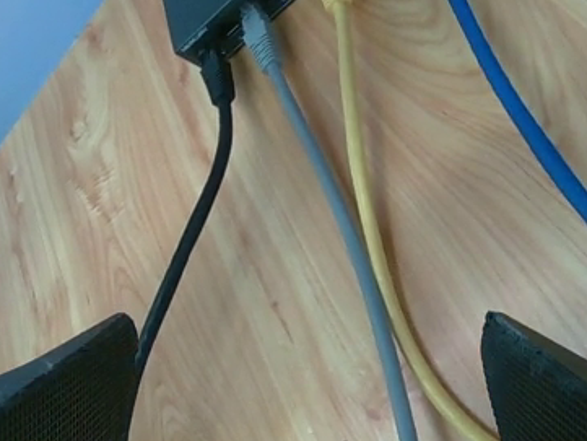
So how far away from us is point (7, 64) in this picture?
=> Roughly 491mm from the viewpoint.
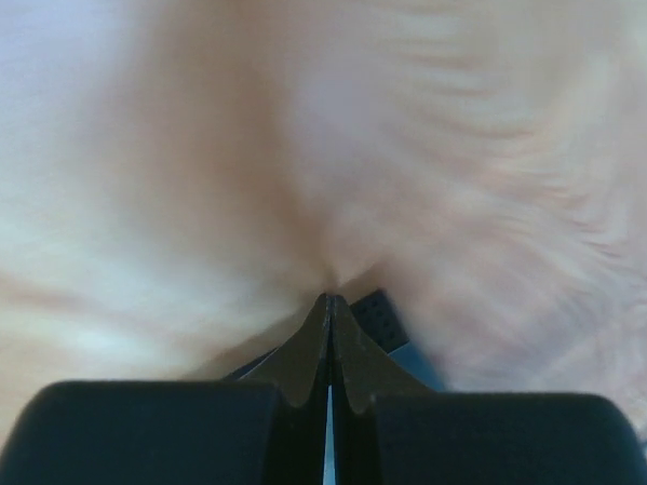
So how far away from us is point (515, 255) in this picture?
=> Roughly 162mm from the viewpoint.
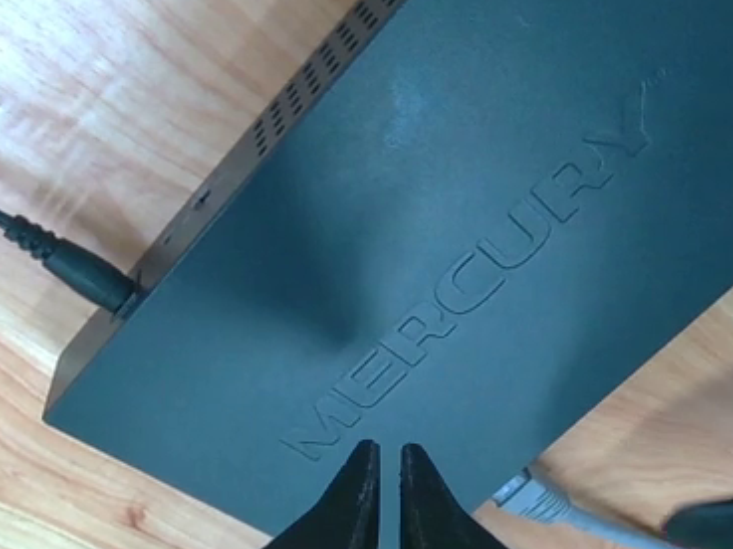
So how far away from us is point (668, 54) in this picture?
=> Roughly 145mm from the viewpoint.
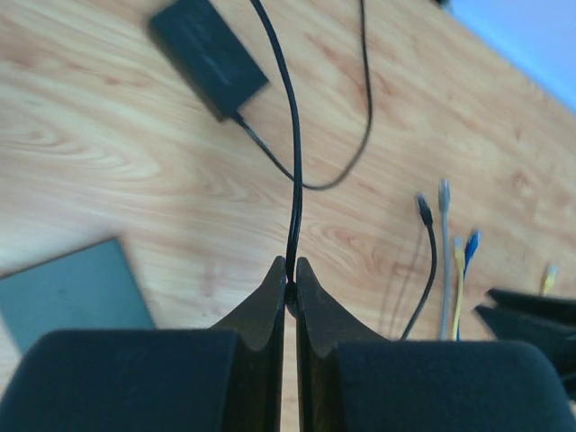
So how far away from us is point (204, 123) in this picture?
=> Roughly 348mm from the viewpoint.
